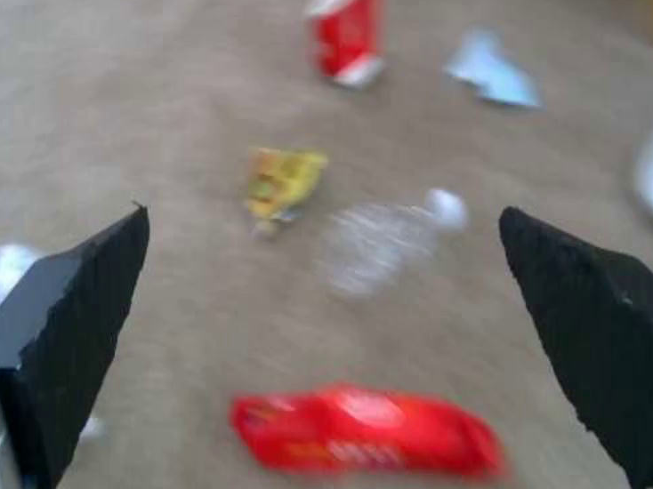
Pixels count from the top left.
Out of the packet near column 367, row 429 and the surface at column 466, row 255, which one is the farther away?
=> the surface at column 466, row 255
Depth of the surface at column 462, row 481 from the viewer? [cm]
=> 36.4 centimeters
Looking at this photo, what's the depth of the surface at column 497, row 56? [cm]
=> 65.3 centimeters
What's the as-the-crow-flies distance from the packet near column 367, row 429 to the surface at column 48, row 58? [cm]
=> 55.3 centimeters
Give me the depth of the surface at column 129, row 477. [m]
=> 0.324 meters
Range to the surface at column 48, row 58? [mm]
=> 548 millimeters
